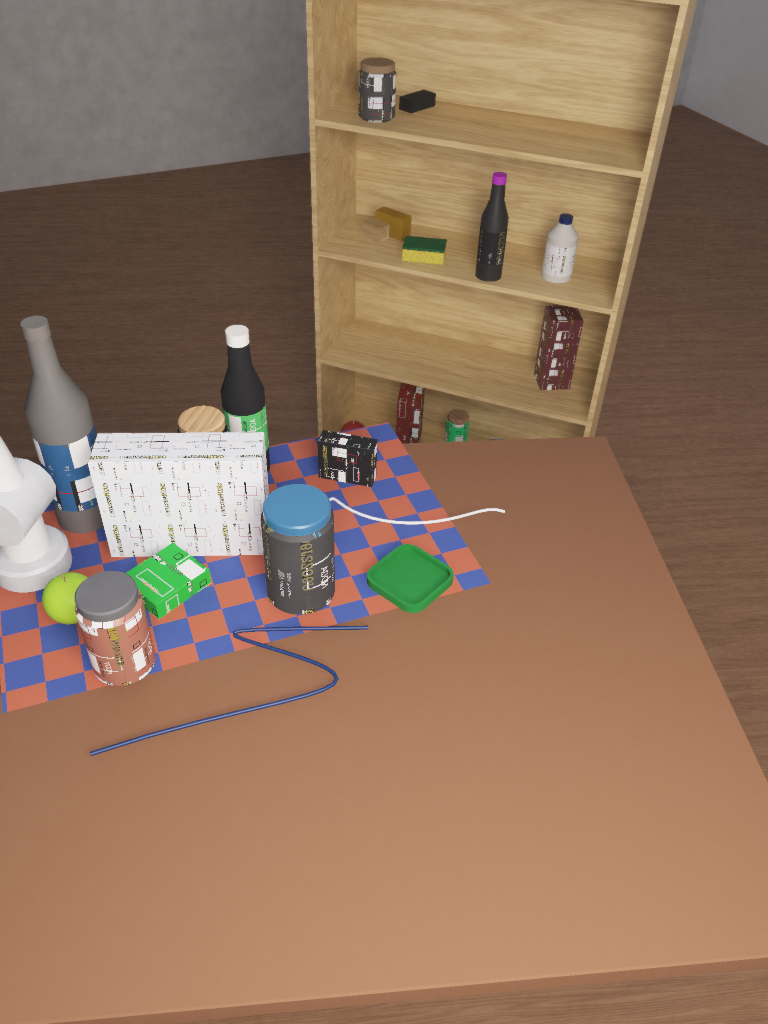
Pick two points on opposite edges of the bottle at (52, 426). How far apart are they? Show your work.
True span ≈ 7.5 cm
Edge pixels: (31, 433), (91, 415)
Span in the image = √((91 - 31)² + (433 - 415)²) = 63 px
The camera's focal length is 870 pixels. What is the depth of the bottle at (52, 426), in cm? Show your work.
Distance from the camera = focal length × true span / span in the image = 870 × 7.5 / 63 = 103.6 cm
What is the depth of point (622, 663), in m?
1.044
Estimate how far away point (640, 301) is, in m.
3.198
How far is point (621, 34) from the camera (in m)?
1.772
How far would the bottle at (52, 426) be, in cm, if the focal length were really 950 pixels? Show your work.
Distance from the camera = focal length × true span / span in the image = 950 × 7.5 / 63 = 113.1 cm
